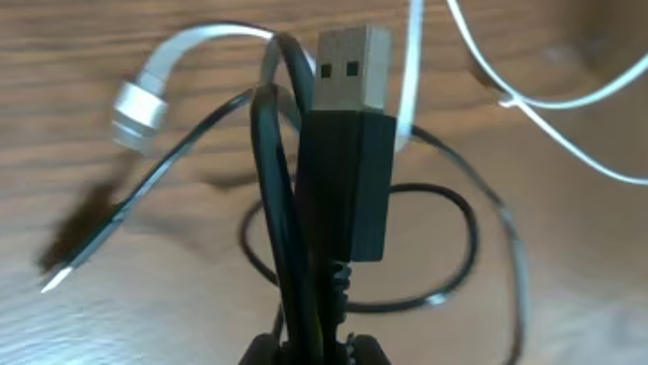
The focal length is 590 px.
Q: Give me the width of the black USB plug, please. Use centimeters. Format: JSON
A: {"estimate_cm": 1.5}
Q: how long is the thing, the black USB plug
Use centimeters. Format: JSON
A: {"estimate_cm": 3.6}
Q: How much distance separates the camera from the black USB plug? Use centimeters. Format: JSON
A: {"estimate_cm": 9.1}
